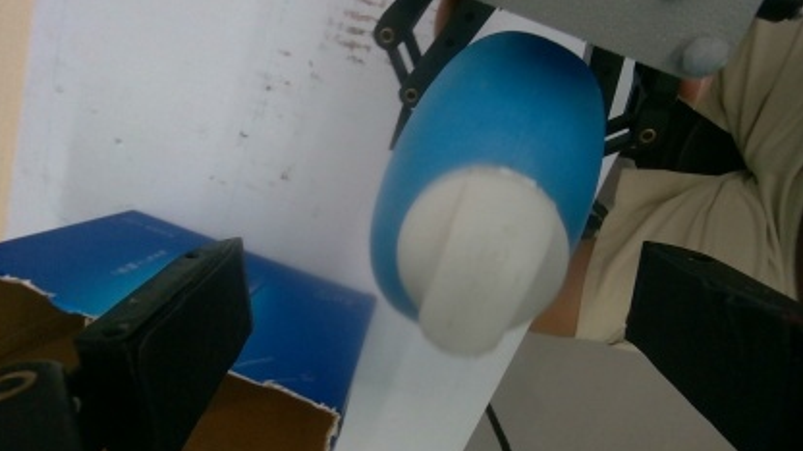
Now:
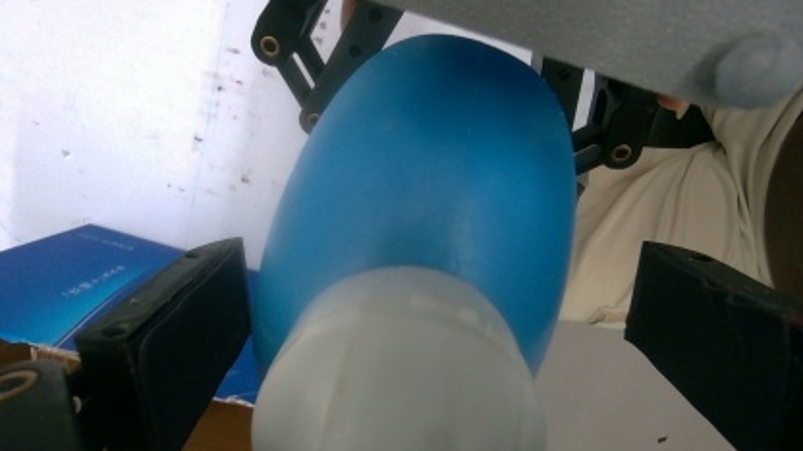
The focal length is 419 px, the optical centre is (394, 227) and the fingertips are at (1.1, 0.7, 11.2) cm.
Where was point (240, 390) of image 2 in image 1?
[275, 375]
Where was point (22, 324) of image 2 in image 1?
[76, 297]
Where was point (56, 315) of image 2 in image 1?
[106, 290]
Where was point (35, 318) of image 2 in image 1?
[87, 293]
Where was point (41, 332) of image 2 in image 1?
[94, 305]
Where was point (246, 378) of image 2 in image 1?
[281, 363]
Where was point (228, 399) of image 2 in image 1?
[265, 383]
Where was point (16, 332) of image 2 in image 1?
[73, 303]
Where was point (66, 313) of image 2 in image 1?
[115, 289]
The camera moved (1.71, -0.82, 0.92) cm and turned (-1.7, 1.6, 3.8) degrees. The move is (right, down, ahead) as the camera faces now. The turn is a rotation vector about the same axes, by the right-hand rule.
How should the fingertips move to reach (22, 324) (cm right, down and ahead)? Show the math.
In image 1: (76, 297)
Lens distortion: small
Corrected for the turn = (76, 297) rotated by (1.7, -1.6, -3.8) degrees = (64, 307)
Disparity in x = 64 - 22 = 42 px
Pixels from centre = 64 - 394 = -330 px
Depth = (focal length * move right - pixels from centre * move ahead) / disparity = (419 * 1.71 - (-330) * 0.92) / 42 = (716.49 - (-303.6)) / 42 = 1020.09 / 42 = 24.3 cm
Right of the camera: about -21.8 cm
Down from the camera: about 5.7 cm
Offset = (right, down, depth) - fingertips = (-21.8, 5.7, 24.3) - (1.1, 0.7, 11.2) = (-22.9, 5.0, 13.1) cm
Between the fingers? no
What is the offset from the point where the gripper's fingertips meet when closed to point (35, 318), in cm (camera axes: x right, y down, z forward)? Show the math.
In image 1: (87, 293)
Lens distortion: small
Corrected for the turn = (87, 293) rotated by (1.7, -1.6, -3.8) degrees = (75, 302)
Disparity in x = 75 - 35 = 40 px
Pixels from centre = 75 - 394 = -319 px
Depth = (focal length * move right - pixels from centre * move ahead) / disparity = (419 * 1.71 - (-319) * 0.92) / 40 = (716.49 - (-293.48)) / 40 = 1009.97 / 40 = 25.2 cm
Right of the camera: about -21.8 cm
Down from the camera: about 5.6 cm
Offset = (right, down, depth) - fingertips = (-21.8, 5.6, 25.2) - (1.1, 0.7, 11.2) = (-22.9, 4.9, 14.0) cm
Between the fingers? no
